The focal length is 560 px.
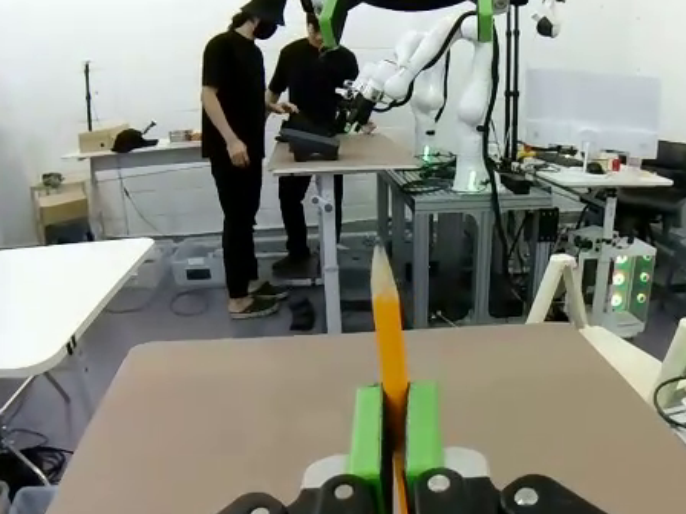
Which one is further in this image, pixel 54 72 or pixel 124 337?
pixel 54 72

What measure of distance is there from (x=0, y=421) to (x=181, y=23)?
9.692 feet

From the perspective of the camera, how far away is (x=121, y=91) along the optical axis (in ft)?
12.382

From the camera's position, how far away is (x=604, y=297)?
2442mm

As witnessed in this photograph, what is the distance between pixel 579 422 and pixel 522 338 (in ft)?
0.640

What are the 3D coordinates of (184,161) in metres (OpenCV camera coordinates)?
(-1.119, -0.671, 3.767)

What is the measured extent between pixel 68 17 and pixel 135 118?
0.987 meters

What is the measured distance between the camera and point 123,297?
3.368 metres

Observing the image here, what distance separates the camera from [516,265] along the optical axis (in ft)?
8.907

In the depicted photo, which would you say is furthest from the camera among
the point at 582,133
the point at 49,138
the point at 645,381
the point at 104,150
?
the point at 49,138

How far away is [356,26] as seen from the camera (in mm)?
3760

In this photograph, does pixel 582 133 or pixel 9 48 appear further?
pixel 9 48

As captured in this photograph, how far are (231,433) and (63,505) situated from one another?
7.17 inches

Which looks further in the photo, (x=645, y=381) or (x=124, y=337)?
(x=124, y=337)

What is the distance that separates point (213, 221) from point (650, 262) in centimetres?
296.4

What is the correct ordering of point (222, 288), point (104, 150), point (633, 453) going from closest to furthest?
point (633, 453) < point (104, 150) < point (222, 288)

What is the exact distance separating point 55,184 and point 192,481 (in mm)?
3820

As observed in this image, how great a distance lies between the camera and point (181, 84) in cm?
379.8

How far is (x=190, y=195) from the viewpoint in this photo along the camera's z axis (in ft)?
13.074

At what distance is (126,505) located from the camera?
421 mm

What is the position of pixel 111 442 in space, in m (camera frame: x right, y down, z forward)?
(-0.235, 0.182, 0.502)

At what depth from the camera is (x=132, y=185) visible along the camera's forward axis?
391.6 cm

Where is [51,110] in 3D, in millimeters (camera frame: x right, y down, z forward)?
(-2252, -1118, 3769)
